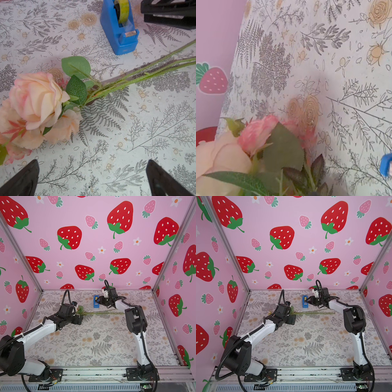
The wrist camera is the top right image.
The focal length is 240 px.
> In this picture, how far from the camera is the bouquet at pixel (218, 175), in meters? Answer in a sentence.
The bouquet at pixel (218, 175) lies at roughly 0.228 m from the camera.
> In this picture, how far from the camera is the point at (288, 85), in meters? Answer in a sentence.
The point at (288, 85) lies at roughly 0.356 m from the camera.
> In this picture, how far from the camera is the point at (367, 181), in meters? Answer in a sentence.
The point at (367, 181) lies at roughly 0.203 m from the camera.
> In this picture, how far from the camera is the point at (241, 14), in meters? Answer in a sentence.
The point at (241, 14) lies at roughly 0.666 m from the camera.
> In this picture, how far from the camera is the point at (364, 128), in meters? Answer in a sentence.
The point at (364, 128) lies at roughly 0.212 m from the camera.
> In this picture, how far from the camera is the point at (202, 41), in meters? Answer in a sentence.
The point at (202, 41) lies at roughly 0.653 m from the camera.
> Distance of the point at (327, 108) from the lens, in meters? Answer in a sentence.
The point at (327, 108) has a depth from the camera of 0.267 m.
> I want to know how far the bouquet at pixel (218, 175) is from the point at (364, 128). Report lengths in meters. Answer in a sentence.
Measured in 3D, the distance from the bouquet at pixel (218, 175) to the point at (364, 128) is 0.124 m.
